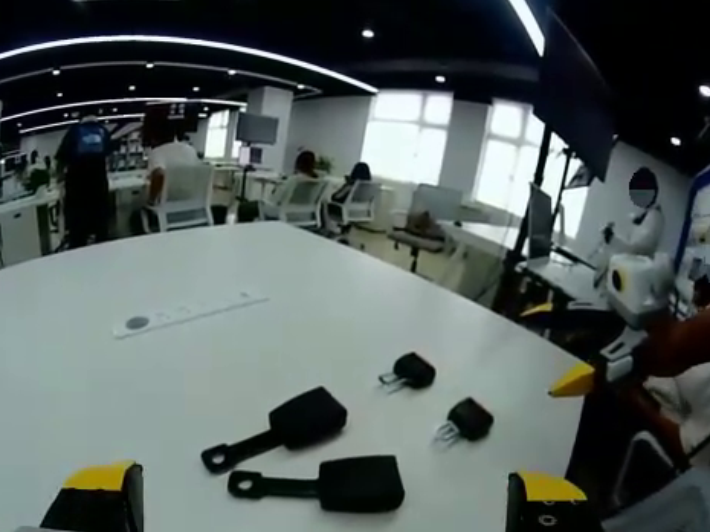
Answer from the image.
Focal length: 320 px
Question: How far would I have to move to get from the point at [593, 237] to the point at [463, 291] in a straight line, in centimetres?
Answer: 260 cm

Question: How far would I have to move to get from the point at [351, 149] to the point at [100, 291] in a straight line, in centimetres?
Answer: 613 cm

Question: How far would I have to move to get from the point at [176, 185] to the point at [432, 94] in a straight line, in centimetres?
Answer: 471 cm

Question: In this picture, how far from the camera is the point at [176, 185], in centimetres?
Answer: 202 cm

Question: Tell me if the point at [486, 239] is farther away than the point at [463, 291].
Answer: no

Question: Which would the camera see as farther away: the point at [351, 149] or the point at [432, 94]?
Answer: the point at [351, 149]

